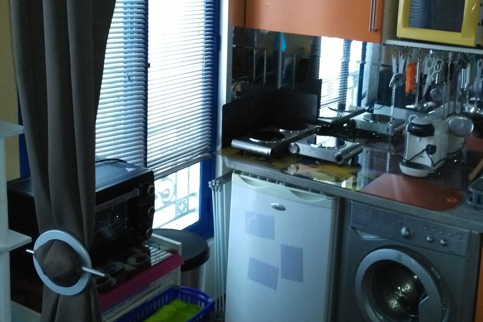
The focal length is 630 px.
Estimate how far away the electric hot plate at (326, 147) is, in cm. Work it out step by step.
Edges: (295, 141), (357, 154)
Physical size ≈ 31.2 cm
Size in pixels = √((357 - 295)² + (154 - 141)²) = 63 px
Depth = focal length · physical size / size in pixels = 630 · 31.2 / 63 = 312.0 cm
